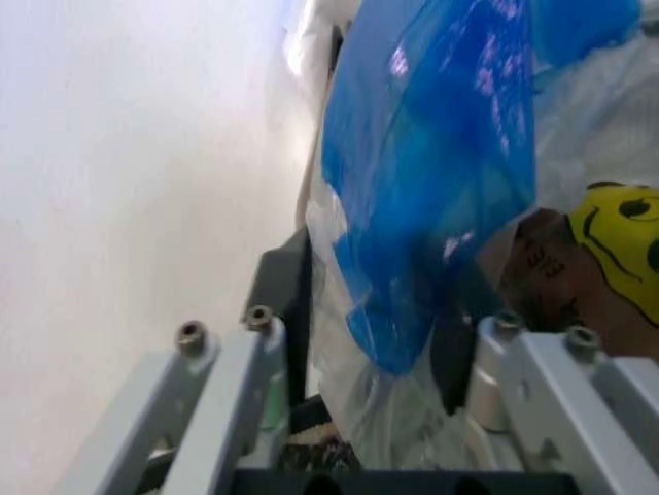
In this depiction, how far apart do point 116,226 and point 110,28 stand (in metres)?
0.163

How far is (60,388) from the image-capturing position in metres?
0.461

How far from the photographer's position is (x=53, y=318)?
1.385 ft

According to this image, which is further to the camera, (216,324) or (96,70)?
(216,324)

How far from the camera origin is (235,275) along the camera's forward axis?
44.8 cm

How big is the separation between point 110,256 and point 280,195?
215mm

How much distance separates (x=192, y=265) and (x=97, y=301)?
12.5 centimetres

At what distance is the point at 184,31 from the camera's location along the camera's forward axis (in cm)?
33.6

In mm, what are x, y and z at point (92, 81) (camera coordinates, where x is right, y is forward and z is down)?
(-242, 338, -128)

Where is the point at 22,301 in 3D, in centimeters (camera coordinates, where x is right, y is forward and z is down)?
(-37.7, 40.7, 4.8)

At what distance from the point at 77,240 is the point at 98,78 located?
14.8 centimetres

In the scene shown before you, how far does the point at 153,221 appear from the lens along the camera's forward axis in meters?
0.401

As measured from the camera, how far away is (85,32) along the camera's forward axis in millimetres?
322

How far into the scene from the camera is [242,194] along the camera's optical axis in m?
0.409

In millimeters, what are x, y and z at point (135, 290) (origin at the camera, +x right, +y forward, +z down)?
(-250, 429, 39)

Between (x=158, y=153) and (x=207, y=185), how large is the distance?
0.190 ft

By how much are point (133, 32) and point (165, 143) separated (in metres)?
0.085

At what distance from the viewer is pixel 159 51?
339mm

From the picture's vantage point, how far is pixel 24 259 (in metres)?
0.389
